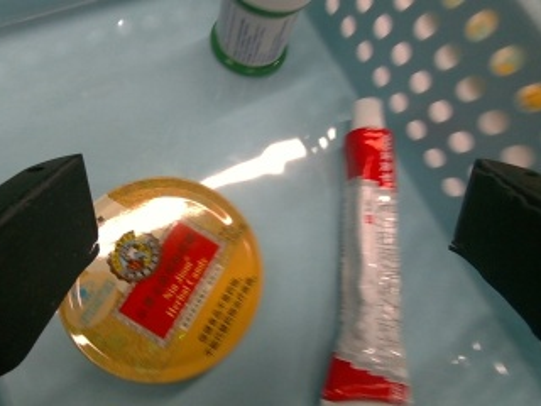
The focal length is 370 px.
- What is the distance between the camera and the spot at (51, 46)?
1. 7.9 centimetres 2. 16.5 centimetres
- 2
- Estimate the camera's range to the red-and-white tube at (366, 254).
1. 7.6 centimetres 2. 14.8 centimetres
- 2
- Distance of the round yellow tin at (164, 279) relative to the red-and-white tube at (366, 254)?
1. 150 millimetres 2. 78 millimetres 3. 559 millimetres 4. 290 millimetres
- 2
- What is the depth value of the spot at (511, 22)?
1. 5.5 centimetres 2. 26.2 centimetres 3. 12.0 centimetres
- 3
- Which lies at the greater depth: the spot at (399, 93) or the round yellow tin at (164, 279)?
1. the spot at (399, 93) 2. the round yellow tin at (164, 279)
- 1
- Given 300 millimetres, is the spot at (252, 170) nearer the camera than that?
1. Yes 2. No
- 1
